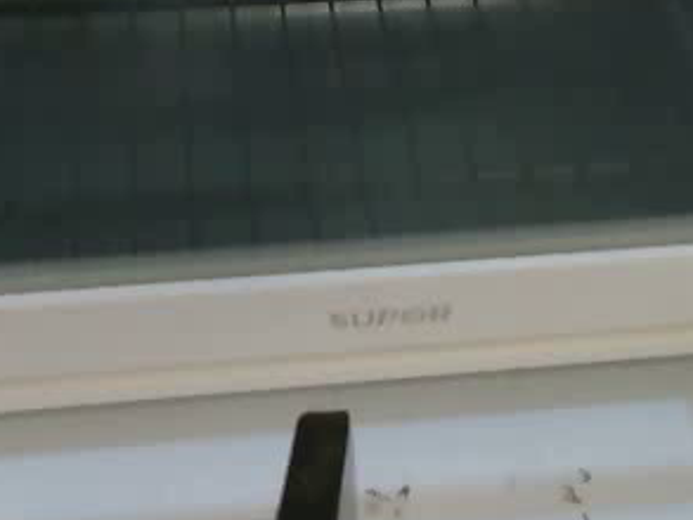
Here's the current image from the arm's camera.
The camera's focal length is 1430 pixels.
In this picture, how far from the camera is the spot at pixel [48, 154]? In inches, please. 18.4
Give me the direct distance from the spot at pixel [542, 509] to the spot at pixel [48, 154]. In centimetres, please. 21.1
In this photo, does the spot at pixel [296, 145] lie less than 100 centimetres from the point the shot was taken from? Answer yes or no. Yes.
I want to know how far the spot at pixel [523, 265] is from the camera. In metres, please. 0.504
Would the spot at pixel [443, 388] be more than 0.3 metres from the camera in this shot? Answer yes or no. Yes.
